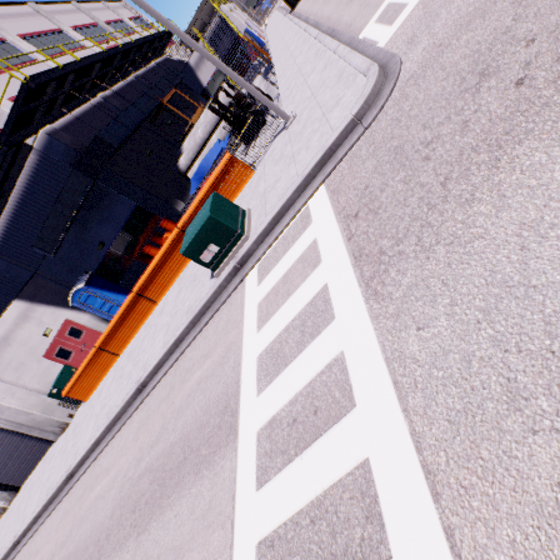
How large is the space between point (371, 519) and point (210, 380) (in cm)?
523

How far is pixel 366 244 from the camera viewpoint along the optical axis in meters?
5.57

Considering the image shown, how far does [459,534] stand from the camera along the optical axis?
8.93 ft

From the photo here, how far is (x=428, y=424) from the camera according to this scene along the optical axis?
3343mm

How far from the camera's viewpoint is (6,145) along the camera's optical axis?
57.3ft

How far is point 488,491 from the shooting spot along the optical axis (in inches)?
105

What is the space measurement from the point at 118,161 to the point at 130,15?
35.9 meters

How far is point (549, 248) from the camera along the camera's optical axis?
3.07 m

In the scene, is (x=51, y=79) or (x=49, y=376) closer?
(x=51, y=79)

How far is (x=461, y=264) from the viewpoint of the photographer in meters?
3.83

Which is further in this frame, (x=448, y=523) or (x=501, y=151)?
(x=501, y=151)

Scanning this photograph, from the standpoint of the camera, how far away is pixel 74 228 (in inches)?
905

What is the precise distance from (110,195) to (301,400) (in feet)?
65.5

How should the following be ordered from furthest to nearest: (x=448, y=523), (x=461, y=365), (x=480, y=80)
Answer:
(x=480, y=80) → (x=461, y=365) → (x=448, y=523)

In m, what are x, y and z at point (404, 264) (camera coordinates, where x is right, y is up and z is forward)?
(1.51, 0.19, 4.62)

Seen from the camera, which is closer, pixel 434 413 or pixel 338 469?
pixel 434 413

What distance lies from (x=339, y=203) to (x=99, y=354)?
45.7ft

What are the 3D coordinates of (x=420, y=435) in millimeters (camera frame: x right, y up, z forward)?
(1225, -1331, 3360)

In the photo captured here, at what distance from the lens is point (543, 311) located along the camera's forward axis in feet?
9.46

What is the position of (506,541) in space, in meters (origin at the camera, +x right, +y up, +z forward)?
(1.45, -1.66, 2.44)

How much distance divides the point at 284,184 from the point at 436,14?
4.68 metres

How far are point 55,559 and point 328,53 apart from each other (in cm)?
1637

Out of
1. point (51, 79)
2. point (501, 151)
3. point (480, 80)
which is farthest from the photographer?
point (51, 79)
